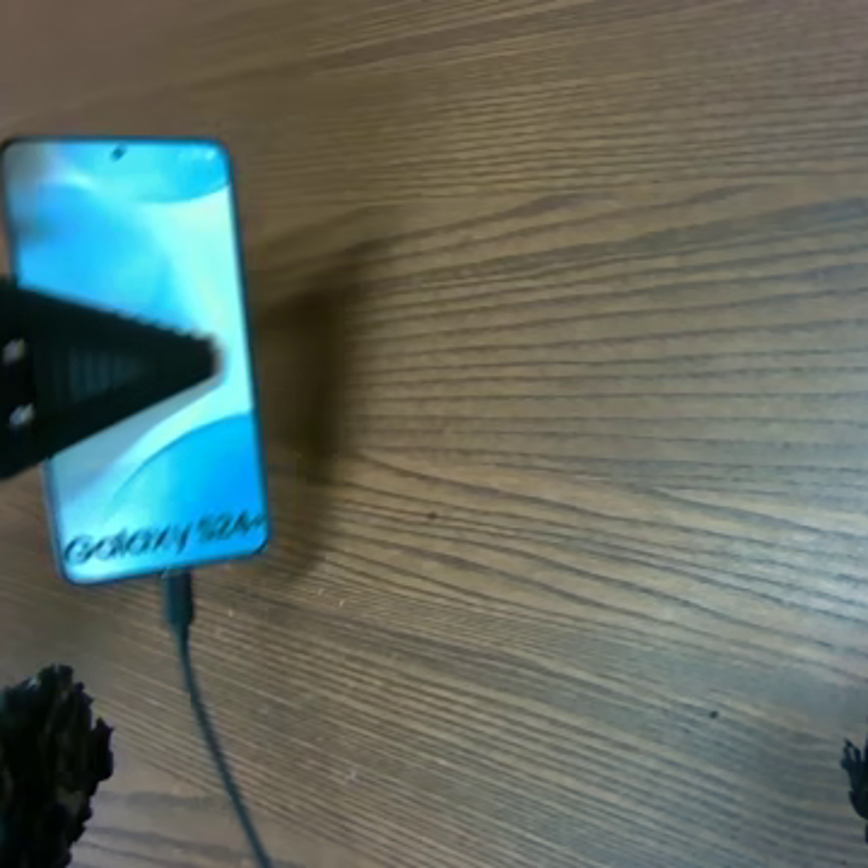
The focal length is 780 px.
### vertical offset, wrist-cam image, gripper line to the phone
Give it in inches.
Shift 1.2 inches up to line up.

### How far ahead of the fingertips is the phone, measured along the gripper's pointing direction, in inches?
Close to 8.4 inches.

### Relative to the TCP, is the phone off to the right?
no

